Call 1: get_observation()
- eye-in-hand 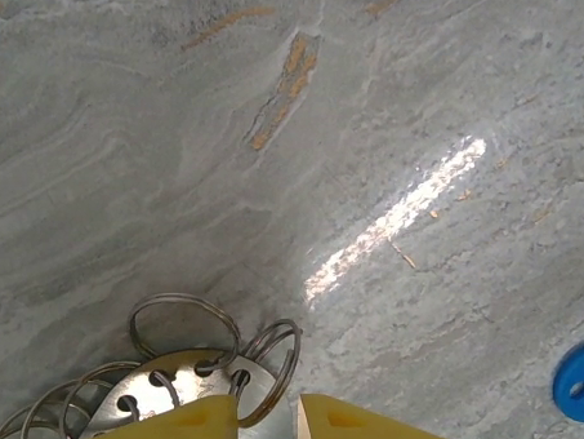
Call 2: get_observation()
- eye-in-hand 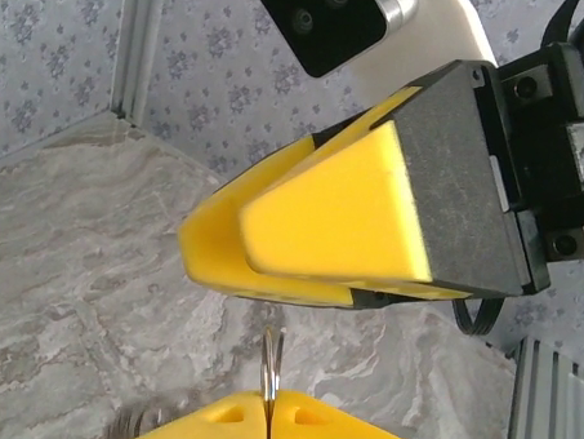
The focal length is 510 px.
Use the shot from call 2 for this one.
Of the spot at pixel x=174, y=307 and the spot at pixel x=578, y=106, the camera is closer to the spot at pixel x=578, y=106.
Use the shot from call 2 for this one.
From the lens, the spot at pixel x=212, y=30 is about 0.737 meters away.
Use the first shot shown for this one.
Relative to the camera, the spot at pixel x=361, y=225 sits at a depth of 0.109 meters.
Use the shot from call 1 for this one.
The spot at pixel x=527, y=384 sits 0.131 meters from the camera.
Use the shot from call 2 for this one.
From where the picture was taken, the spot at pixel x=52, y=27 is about 0.635 meters away.
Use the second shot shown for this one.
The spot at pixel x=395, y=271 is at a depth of 0.106 meters.
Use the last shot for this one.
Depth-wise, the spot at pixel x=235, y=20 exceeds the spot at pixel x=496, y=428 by 0.109 meters.
